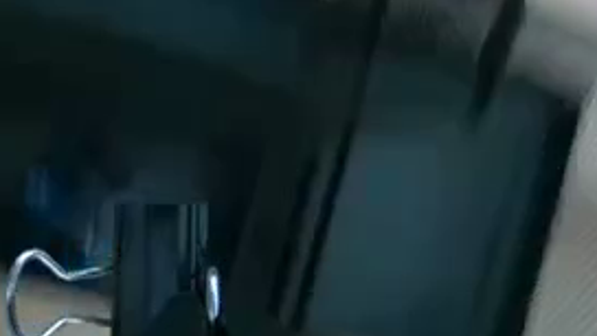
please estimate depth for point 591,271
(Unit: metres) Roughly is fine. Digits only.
0.27
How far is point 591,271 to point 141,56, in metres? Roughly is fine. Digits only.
0.18
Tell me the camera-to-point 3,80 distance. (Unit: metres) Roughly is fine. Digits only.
0.19
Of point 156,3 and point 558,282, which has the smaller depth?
point 156,3
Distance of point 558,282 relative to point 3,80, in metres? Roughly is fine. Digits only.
0.20
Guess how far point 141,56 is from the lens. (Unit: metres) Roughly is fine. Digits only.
0.21
